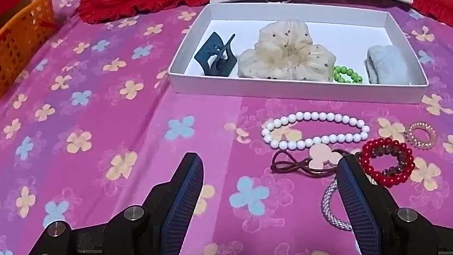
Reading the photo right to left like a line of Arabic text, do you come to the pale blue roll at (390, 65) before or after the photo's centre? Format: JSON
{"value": "before"}

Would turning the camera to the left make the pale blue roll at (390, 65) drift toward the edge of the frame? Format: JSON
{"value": "yes"}

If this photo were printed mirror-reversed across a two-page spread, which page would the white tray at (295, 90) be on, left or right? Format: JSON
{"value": "left"}

